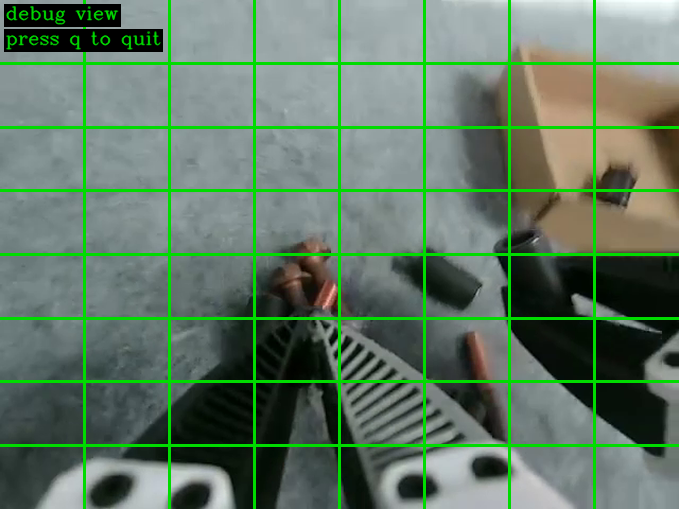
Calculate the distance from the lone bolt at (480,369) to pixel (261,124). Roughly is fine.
18 centimetres
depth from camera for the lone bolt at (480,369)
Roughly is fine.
21 centimetres
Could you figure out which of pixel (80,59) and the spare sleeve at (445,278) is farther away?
pixel (80,59)
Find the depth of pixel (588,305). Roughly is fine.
25 centimetres
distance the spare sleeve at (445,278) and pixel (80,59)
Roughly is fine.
24 centimetres
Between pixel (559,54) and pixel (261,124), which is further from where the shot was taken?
pixel (559,54)
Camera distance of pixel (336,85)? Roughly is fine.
32 centimetres
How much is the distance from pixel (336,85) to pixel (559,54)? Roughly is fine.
16 centimetres
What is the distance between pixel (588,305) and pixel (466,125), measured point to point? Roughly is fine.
14 centimetres
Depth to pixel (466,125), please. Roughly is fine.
32 centimetres
